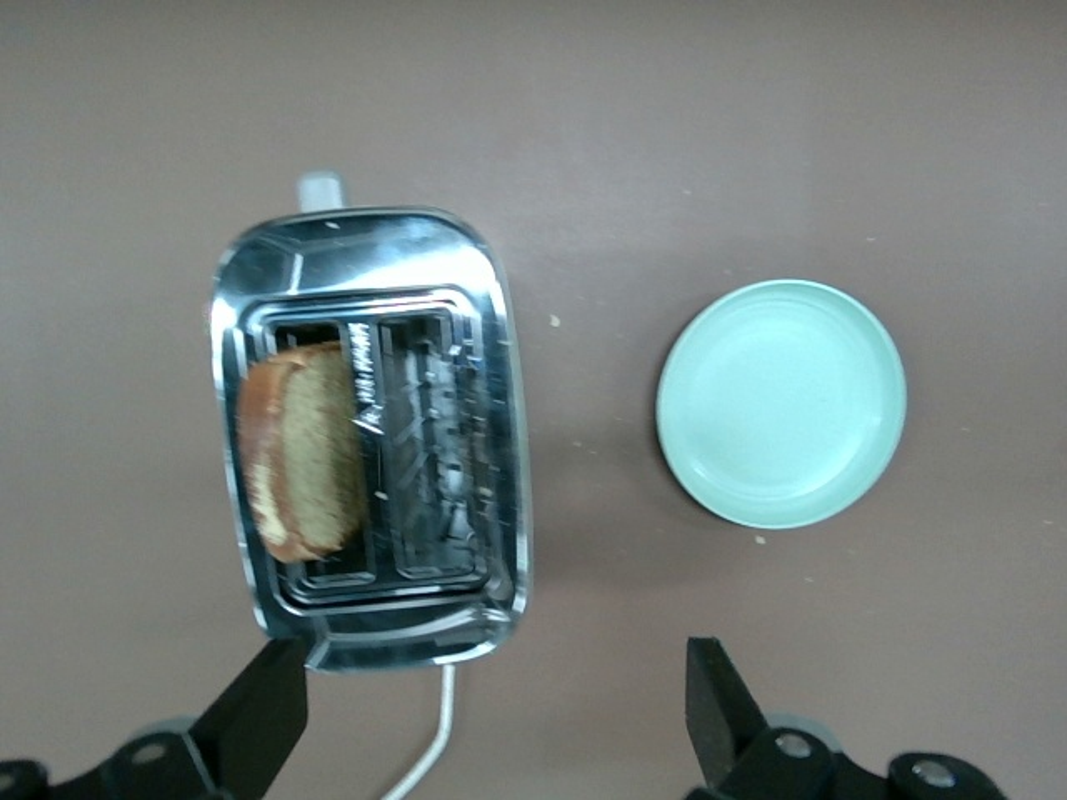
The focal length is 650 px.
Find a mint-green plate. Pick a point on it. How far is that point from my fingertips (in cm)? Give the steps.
Where the fingertips would meet: at (498, 651), depth ≈ 16.4 cm
Mint-green plate: at (784, 392), depth ≈ 52.4 cm
Forward = object depth - fingertip depth = 52.4 - 16.4 = 36.0 cm
Right of the fingertips ≈ 21.0 cm
Down from the fingertips ≈ -7.4 cm
Straight-line distance = √(forward² + right² + down²) = √(36.0² + 21.0² + (-7.4)²) = 42.3 cm
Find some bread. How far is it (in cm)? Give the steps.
Pixel: (297, 442)
Opposite edges: (288, 350), (311, 559)
Apparent size = √((311 - 288)² + (559 - 350)²) = 210 px
Actual size ≈ 10.3 cm
Depth = focal length × actual size / apparent size = 650 × 10.3 / 210 = 31.9 cm
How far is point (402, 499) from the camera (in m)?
0.35
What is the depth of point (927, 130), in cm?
51.1
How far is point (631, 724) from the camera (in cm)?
56.2
